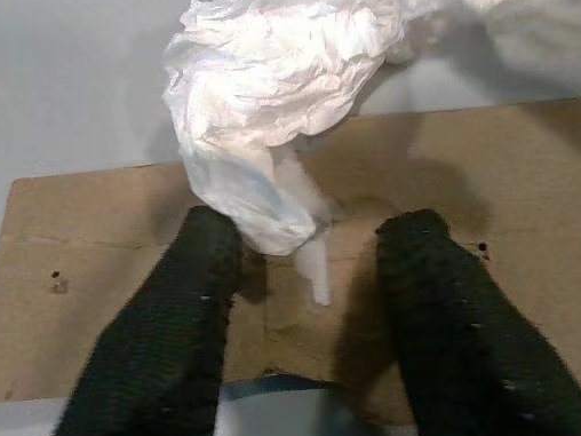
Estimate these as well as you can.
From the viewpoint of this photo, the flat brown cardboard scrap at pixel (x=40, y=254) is 10.5 cm away.
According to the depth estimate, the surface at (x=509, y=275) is 9.7 cm from the camera.
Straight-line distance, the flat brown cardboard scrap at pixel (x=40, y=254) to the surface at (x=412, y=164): 8.9 cm.
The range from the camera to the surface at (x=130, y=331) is 6.2 cm.
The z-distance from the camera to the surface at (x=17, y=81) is 13.8 cm.
